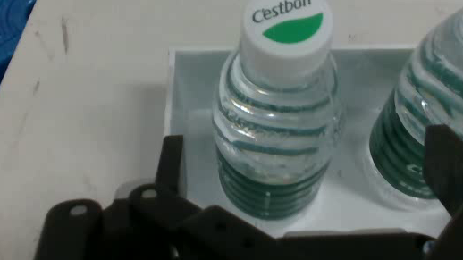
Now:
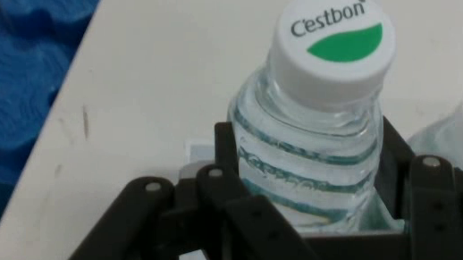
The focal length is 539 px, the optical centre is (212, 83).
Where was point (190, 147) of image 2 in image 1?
[175, 54]
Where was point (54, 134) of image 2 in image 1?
[31, 49]
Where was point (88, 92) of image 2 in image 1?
[67, 3]
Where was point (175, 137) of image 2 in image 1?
[164, 49]
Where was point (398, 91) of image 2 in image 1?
out of view
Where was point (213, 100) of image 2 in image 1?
[205, 8]
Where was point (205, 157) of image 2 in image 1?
[191, 65]
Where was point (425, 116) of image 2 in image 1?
[443, 18]
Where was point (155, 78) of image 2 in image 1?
out of view
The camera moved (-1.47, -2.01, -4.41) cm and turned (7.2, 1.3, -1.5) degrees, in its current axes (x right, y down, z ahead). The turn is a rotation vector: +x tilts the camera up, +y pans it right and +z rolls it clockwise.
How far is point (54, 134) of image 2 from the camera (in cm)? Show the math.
In image 1: (31, 49)
Lens distortion: small
Without the rotation = (31, 49) rotated by (-7.2, -1.3, 1.5) degrees = (17, 112)
Disparity in x = 17 - 54 = -37 px
Pixels from centre = 17 - 212 = -195 px
Depth = (focal length × move right - pixels from centre × move ahead) / disparity = (539 × (-1.47) - (-195) × (-4.41)) / (-37) = (-792.33 - 859.95) / (-37) = -1652.28 / (-37) = 44.7 cm
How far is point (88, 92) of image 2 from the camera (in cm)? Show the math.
In image 1: (67, 3)
Lens distortion: small
Without the rotation = (67, 3) rotated by (-7.2, -1.3, 1.5) degrees = (57, 67)
Disparity in x = 57 - 88 = -31 px
Pixels from centre = 57 - 212 = -155 px
Depth = (focal length × move right - pixels from centre × move ahead) / disparity = (539 × (-1.47) - (-155) × (-4.41)) / (-31) = (-792.33 - 683.55) / (-31) = -1475.88 / (-31) = 47.6 cm
